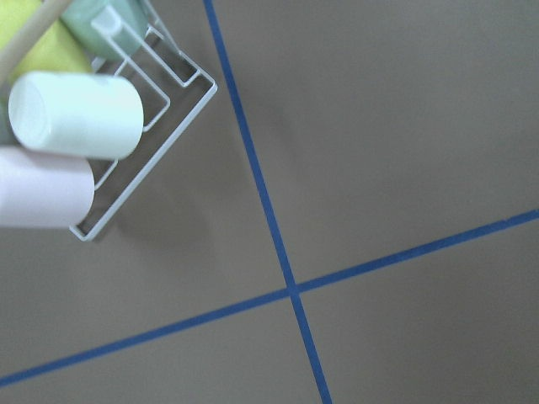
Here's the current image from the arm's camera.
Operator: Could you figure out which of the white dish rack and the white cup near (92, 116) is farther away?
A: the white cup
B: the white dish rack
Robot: B
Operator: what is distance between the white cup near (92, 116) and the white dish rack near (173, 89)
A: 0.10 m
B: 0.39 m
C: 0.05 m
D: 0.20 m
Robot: D
